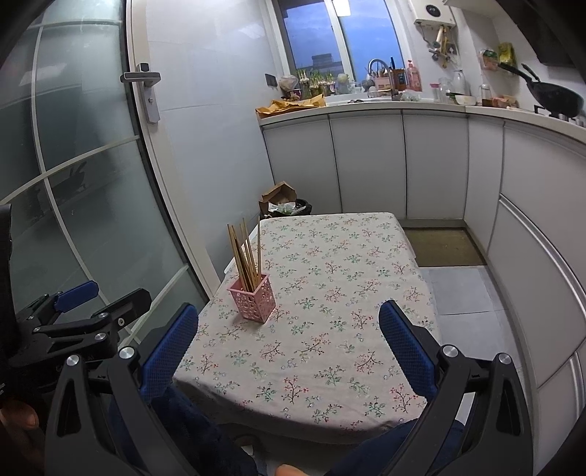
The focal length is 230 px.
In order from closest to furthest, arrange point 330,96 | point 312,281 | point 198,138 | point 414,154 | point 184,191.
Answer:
1. point 184,191
2. point 312,281
3. point 198,138
4. point 414,154
5. point 330,96

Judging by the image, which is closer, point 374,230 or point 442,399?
point 442,399

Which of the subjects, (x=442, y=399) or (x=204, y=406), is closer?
(x=442, y=399)

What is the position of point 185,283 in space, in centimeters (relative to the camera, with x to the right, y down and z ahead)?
(-28.3, 11.2, 56.8)

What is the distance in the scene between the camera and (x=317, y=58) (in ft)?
4.527

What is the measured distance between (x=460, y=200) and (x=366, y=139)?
0.680 meters

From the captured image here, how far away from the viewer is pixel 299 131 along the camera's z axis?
1.171 metres

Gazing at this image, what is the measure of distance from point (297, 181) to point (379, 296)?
98.1 cm

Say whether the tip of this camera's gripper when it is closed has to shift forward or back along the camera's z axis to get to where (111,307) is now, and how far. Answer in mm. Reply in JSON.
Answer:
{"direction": "back", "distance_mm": 19}

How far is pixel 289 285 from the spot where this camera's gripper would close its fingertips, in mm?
509

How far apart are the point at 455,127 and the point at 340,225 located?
89.9 cm

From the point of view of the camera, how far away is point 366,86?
4.368 ft

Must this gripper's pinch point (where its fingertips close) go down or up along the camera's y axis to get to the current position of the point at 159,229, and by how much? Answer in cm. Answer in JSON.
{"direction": "up", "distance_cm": 6.9}

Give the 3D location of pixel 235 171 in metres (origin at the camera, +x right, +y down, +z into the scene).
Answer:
(-0.252, -0.335, 1.007)

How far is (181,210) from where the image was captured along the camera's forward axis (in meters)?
0.548

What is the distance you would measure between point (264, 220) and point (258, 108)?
2.347ft

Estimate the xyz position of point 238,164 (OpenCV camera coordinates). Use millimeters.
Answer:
(-244, -375, 1027)

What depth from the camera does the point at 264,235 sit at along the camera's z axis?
0.898 metres

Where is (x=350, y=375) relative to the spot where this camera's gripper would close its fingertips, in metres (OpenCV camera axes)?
(0.114, 0.213, 0.231)

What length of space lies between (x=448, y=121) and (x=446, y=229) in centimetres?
67.6

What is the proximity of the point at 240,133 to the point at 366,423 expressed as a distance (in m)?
1.197

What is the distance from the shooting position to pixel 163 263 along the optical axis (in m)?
0.508

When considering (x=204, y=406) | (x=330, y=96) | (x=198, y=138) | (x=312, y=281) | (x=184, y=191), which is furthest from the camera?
(x=330, y=96)

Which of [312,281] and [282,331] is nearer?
[282,331]

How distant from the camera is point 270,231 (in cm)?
91.9

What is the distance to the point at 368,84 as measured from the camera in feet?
4.290

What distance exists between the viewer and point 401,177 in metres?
1.126
